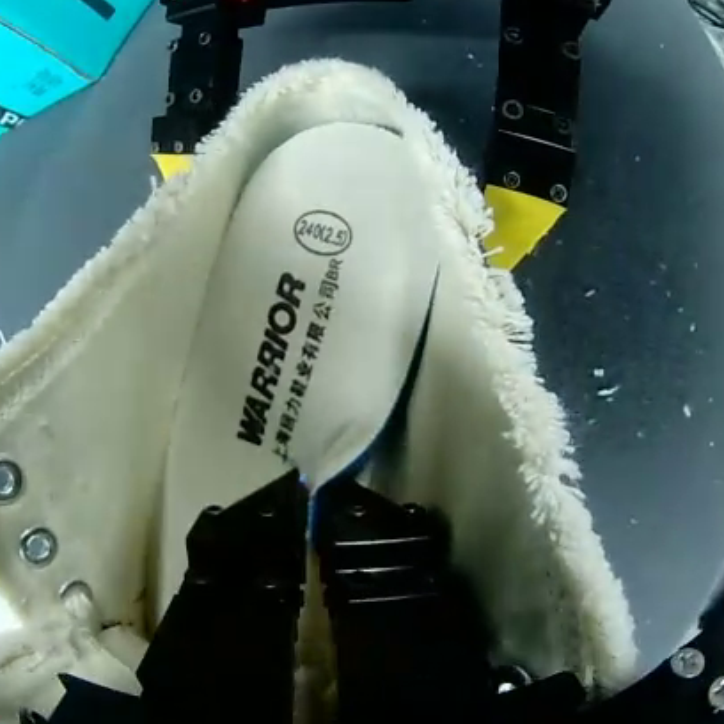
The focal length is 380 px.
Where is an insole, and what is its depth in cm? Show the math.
Position in the image: (322, 279)
Endpoints: (193, 347), (395, 402)
Span in the image = sqrt((395 - 193)^2 + (402 - 347)^2) = 209 px
Actual span: about 5.7 cm
Depth = focal length * actual span / span in the image = 380 * 5.7 / 209 = 10.4 cm
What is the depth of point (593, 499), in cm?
8.9
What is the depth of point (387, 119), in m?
0.089
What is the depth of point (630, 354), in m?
0.088
